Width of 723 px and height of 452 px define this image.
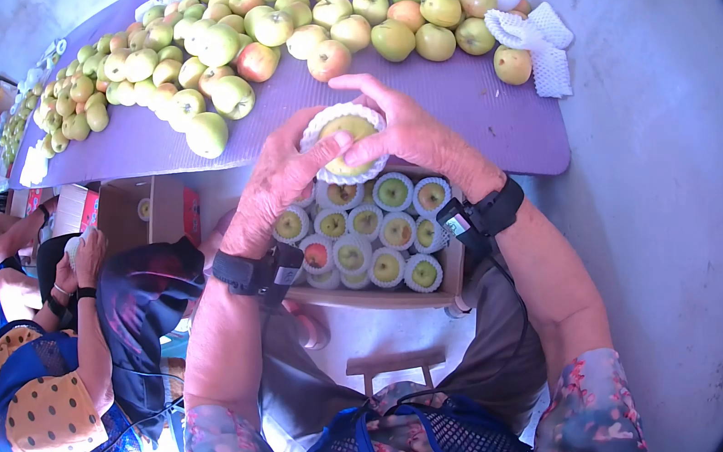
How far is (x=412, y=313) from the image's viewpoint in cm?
72.6

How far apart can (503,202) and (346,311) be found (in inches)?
23.05

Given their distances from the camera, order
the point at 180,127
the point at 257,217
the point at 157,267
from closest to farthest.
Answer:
the point at 257,217 < the point at 180,127 < the point at 157,267

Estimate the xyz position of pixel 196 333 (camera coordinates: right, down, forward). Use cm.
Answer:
(-16.1, 10.7, 22.6)

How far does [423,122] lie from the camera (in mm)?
230

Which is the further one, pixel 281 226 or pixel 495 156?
pixel 281 226

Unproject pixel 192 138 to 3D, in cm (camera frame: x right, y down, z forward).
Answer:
(-22.6, -11.6, 31.2)

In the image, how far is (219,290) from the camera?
23.0 centimetres

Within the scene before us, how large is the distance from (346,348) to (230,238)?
0.59 meters

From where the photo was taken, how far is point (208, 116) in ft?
1.03

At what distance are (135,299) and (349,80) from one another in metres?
0.48

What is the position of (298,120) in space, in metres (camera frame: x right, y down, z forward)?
(-0.062, -0.103, 0.257)

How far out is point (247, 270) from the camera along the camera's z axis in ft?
0.76

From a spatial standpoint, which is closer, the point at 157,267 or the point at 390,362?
the point at 157,267

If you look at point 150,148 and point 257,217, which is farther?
point 150,148

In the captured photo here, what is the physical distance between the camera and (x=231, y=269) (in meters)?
0.23

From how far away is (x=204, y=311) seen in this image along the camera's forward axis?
229 mm

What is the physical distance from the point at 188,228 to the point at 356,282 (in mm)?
503

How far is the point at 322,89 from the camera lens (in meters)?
0.37

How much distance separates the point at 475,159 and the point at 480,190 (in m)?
0.03

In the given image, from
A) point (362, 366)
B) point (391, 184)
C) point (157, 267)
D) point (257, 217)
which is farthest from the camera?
point (362, 366)

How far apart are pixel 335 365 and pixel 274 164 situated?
2.102 ft

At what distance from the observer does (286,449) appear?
11.48 inches
